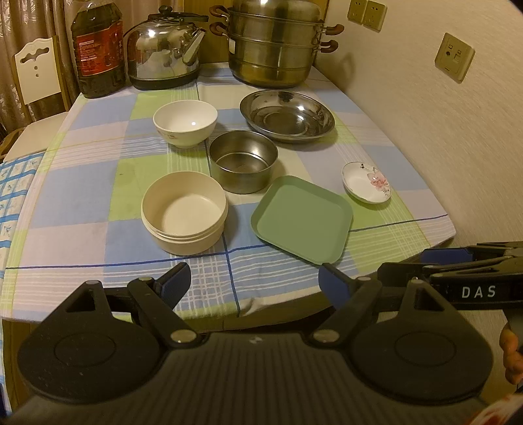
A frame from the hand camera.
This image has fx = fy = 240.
Against the round steel bowl at (x=287, y=117), in depth from the camera, the pale green square plate at (x=300, y=217) is closer.
Vertical direction of the pale green square plate at (x=300, y=217) from the shiny kettle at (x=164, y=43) in the frame: down
For the pale green square plate at (x=300, y=217) to get to the shiny kettle, it must be dragged across the image to the left.
The photo shows the white dish at (x=363, y=180), relative to the shiny kettle, on the right.
In this photo, the way the round steel bowl at (x=287, y=117) must go, left or right, to reach the shiny kettle is left.
